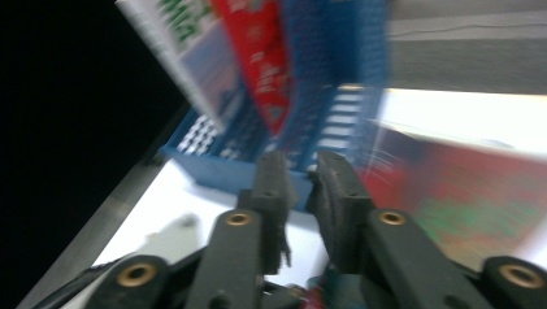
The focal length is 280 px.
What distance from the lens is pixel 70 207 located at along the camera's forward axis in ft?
3.388

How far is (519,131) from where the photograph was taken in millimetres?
334

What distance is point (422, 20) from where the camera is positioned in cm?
154.8

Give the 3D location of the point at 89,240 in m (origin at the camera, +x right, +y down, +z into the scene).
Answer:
(-0.759, 0.356, 1.153)

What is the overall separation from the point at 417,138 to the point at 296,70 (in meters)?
0.188

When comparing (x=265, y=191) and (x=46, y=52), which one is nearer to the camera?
(x=265, y=191)

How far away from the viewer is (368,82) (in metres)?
0.333

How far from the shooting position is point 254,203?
0.079m

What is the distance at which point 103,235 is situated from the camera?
1.176 meters

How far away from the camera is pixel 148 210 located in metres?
0.454

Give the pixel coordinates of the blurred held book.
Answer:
(468, 194)

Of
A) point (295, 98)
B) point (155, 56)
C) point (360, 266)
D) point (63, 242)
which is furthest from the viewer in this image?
point (155, 56)

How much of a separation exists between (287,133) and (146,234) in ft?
0.883

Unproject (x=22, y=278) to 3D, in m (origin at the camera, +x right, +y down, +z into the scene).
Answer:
(-0.885, 0.438, 0.992)

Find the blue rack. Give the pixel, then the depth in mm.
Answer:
(350, 57), 448 mm

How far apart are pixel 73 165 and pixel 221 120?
0.892m

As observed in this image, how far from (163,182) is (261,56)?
0.943ft

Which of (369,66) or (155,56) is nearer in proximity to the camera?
(369,66)

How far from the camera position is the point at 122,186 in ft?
4.064
